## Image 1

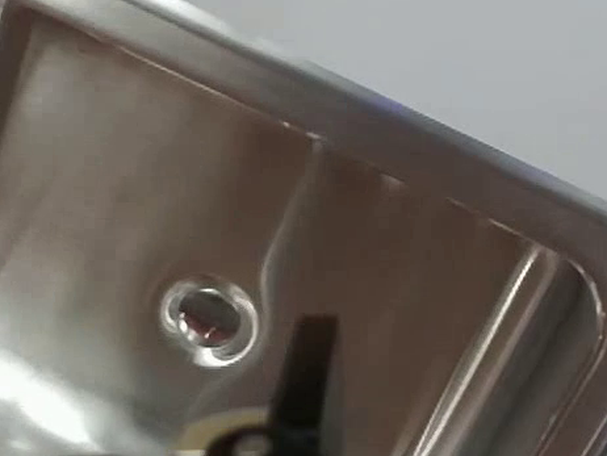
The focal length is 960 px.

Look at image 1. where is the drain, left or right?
left

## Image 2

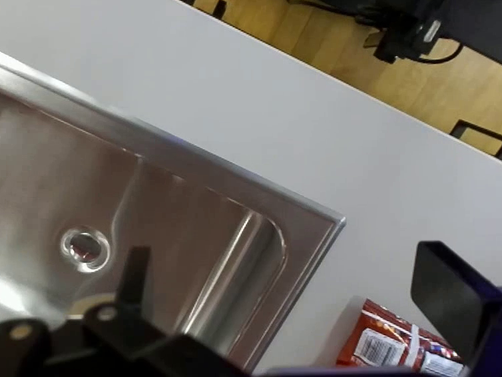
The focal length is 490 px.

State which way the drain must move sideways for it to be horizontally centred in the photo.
right

